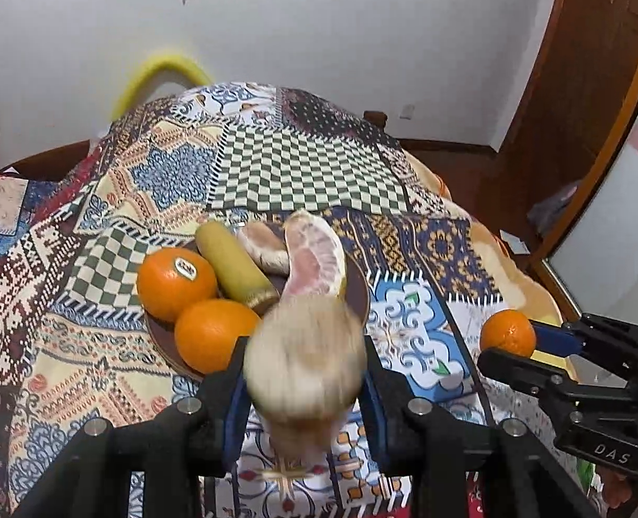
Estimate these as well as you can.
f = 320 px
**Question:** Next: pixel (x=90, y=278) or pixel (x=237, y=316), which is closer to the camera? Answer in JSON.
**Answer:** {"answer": "pixel (x=237, y=316)"}

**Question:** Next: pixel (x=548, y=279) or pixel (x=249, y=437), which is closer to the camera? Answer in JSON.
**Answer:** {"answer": "pixel (x=249, y=437)"}

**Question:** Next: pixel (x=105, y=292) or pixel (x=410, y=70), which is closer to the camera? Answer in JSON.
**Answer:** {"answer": "pixel (x=105, y=292)"}

